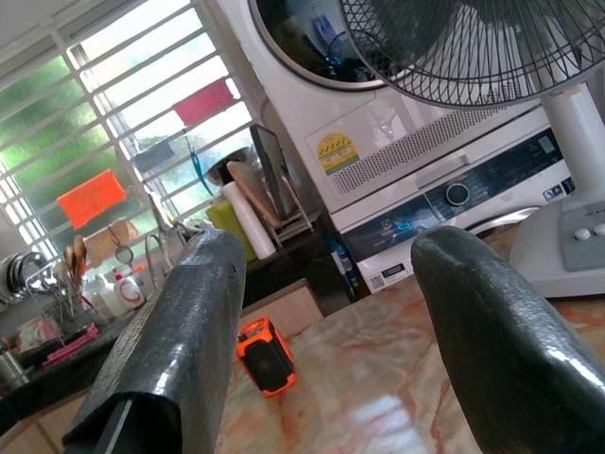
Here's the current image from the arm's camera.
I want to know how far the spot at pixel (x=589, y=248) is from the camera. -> 401 mm.
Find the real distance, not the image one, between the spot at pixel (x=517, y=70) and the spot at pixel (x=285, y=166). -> 785 mm.
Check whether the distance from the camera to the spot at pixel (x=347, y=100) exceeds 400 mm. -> Yep.
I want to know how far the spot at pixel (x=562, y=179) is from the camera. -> 831 mm.
